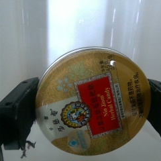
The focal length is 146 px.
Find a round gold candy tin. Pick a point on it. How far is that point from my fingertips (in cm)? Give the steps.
Where the fingertips would meet: pixel (87, 88), depth: about 11.2 cm
Round gold candy tin: pixel (88, 111), depth: about 8.4 cm
Ahead = object depth - fingertip depth = 8.4 - 11.2 = -2.8 cm
Right of the fingertips: about -0.2 cm
Down from the fingertips: about 1.1 cm
Straight-line distance = sqrt(ahead^2 + right^2 + down^2) = sqrt((-2.8)^2 + (-0.2)^2 + 1.1^2) = 3.0 cm
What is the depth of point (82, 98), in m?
0.08
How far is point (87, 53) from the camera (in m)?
0.08
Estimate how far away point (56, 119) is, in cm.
8.4
